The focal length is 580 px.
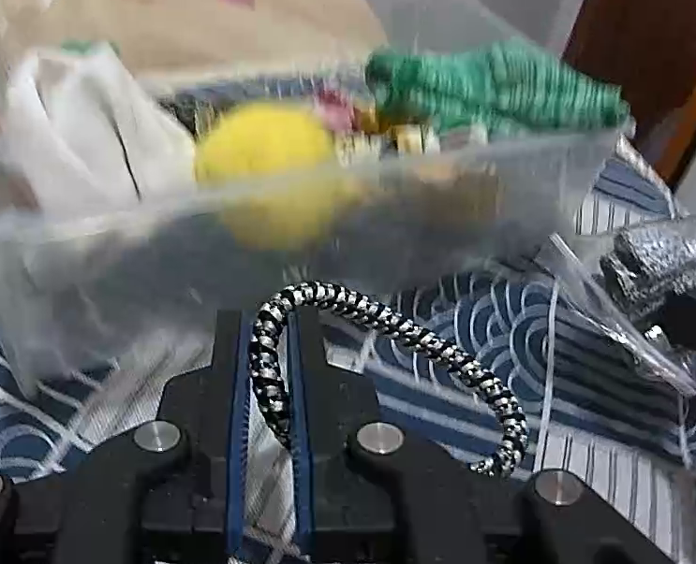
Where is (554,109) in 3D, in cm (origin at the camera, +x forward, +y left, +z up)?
(20.7, -8.2, 6.4)

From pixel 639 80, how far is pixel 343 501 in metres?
2.318

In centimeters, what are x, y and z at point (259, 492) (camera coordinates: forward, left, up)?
(16.7, 2.5, -6.5)

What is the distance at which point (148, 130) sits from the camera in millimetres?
166

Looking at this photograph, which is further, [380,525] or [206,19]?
[206,19]

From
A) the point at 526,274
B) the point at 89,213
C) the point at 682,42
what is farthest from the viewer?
the point at 682,42

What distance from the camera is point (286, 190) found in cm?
15.1

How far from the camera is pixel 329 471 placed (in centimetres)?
7.8

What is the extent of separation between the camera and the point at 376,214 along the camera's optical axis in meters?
0.181

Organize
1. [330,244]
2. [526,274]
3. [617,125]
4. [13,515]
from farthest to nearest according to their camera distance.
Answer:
[526,274] > [617,125] > [330,244] > [13,515]

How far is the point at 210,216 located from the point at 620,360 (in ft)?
0.608

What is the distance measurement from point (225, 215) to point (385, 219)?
0.059 m

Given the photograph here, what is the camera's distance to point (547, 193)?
230 millimetres

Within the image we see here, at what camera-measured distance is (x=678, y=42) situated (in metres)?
1.737

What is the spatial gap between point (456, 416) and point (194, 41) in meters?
0.225

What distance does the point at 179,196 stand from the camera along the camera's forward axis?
0.136m

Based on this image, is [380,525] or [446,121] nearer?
[380,525]

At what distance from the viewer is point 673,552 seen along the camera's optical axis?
169mm

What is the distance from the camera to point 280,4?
282 millimetres

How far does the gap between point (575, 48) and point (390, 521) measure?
2.522 m

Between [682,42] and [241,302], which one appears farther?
[682,42]

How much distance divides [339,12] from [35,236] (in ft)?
0.794

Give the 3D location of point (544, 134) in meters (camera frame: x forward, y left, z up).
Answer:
(0.206, -0.076, 0.054)
